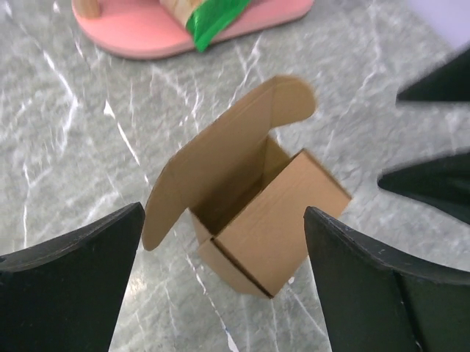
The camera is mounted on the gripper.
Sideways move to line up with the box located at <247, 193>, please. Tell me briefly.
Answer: Roughly 19 millimeters to the right.
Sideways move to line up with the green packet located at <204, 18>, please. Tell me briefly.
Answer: Roughly 36 millimeters to the left.
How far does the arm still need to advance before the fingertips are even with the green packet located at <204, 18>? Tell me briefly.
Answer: Approximately 305 millimeters.
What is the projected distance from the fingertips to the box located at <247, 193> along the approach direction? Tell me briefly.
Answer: Around 104 millimeters forward.
